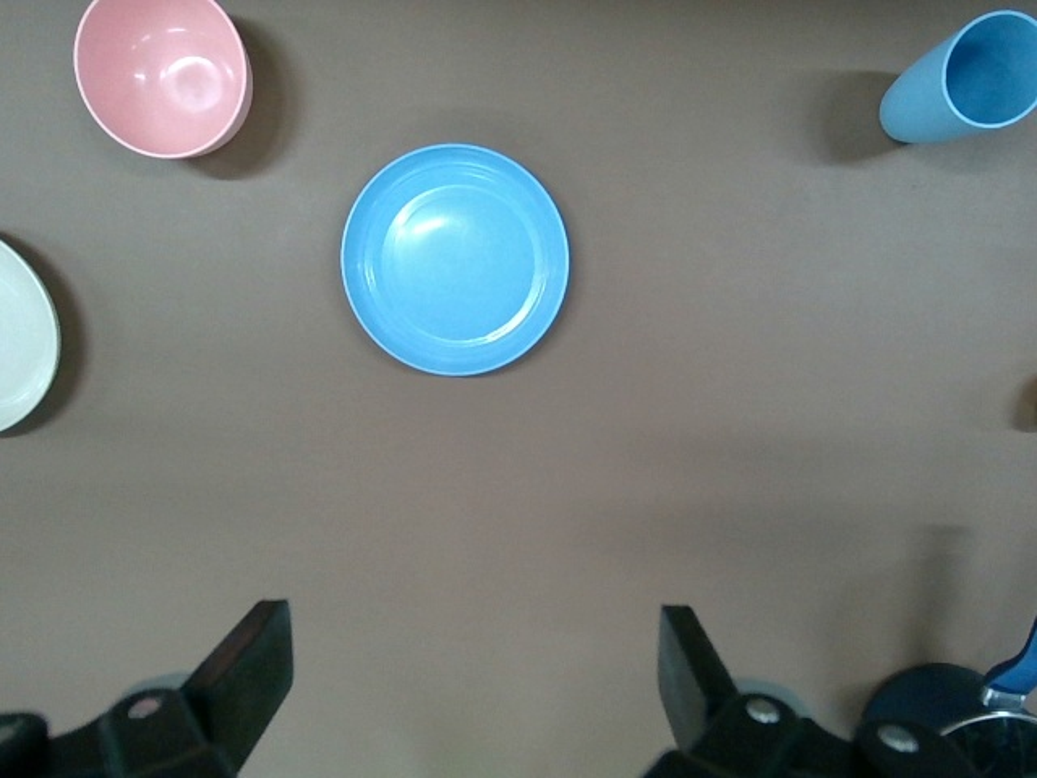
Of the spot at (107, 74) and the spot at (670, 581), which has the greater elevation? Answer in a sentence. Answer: It's the spot at (107, 74).
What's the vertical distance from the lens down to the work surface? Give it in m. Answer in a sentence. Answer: The camera is at 0.581m.
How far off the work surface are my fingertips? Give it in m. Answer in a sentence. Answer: The drop is 0.429m.
